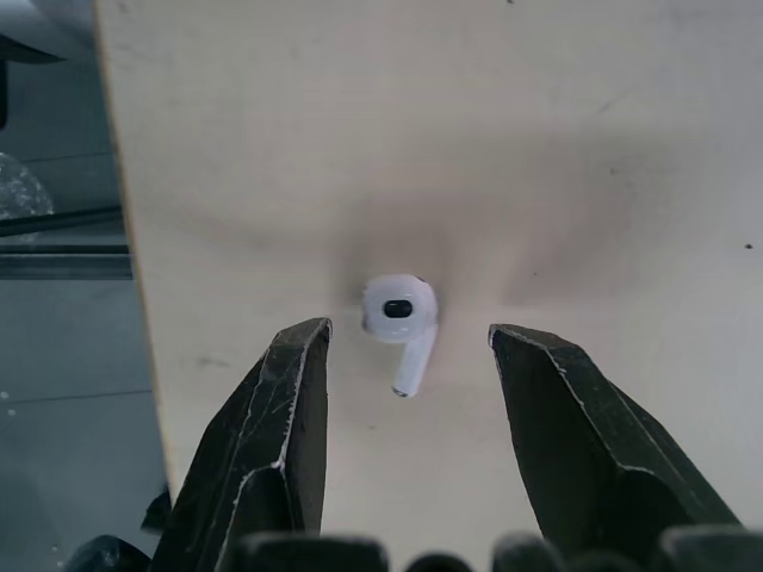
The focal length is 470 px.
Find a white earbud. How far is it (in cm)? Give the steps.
Position in the image: (398, 300)
Edges: (372, 335), (435, 335)
Size in the image = 435 − 372 = 63 px
Physical size ≈ 1.4 cm
Distance from the camera = focal length × physical size ÷ size in the image = 470 × 1.4 ÷ 63 = 10.4 cm
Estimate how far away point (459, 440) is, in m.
0.112
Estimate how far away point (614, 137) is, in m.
0.092
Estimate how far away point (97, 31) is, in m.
0.088
